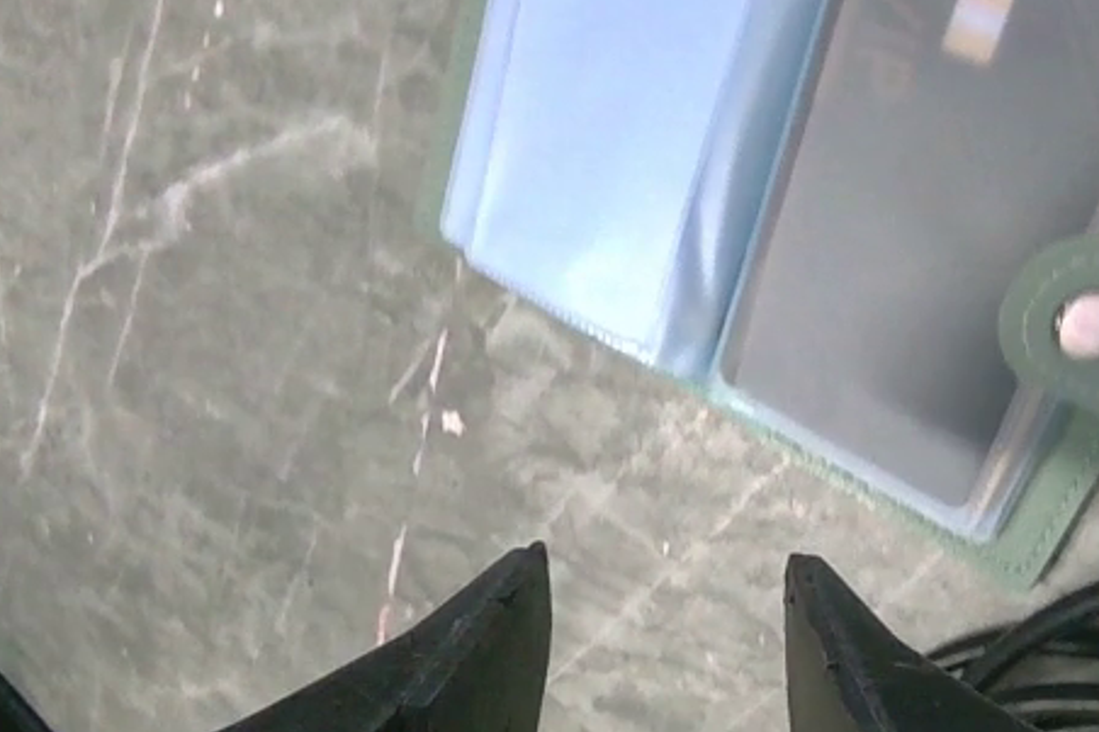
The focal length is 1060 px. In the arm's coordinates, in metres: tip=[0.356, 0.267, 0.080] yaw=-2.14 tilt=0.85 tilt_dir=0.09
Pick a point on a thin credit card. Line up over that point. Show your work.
Thin credit card: at (1002, 71)
Where the gripper would land: (850, 484)
Offset right in the image ≈ 0.025 m
Offset up in the image ≈ 0.070 m
Image right, in the arm's axes = (cos(yaw), sin(yaw)) = (cos(-2.14), sin(-2.14)) = (-0.539, -0.842)
Image up, in the arm's axes = (-sin(yaw), cos(yaw)) = (0.842, -0.539)
Move = offset right × image right + offset up × image up = 0.025 × (-0.539, -0.842) + 0.070 × (0.842, -0.539) = (0.045, -0.059) m
Target = tip + move = (0.356, 0.267) + (0.045, -0.059) = (0.401, 0.208) m
Length of the move = √(0.045² + (-0.059)²) = 0.074 m
Already lined up (within 0.02 m)? 0.074 ≥ 0.02, so no
